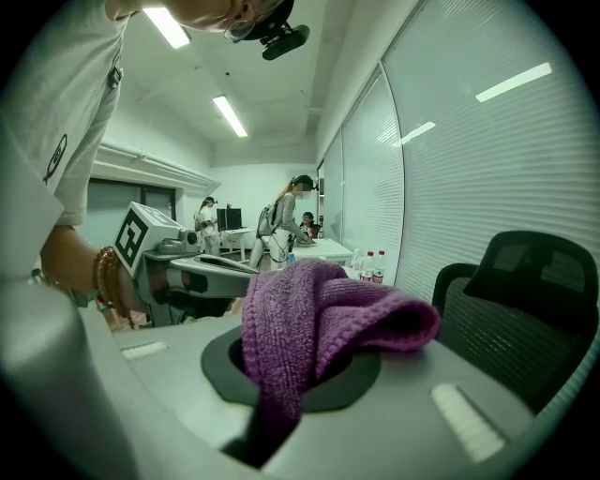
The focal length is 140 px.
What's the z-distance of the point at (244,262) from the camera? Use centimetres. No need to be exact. Its depth is about 340cm.
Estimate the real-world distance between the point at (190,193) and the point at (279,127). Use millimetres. Looks like 3063mm.
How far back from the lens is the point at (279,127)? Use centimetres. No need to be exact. It's roughly 335cm from the lens.
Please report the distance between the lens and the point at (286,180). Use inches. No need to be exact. It's roughly 157in from the lens.
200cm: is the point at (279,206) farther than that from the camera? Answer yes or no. No.
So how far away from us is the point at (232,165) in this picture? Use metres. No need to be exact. I'd say 3.86m.
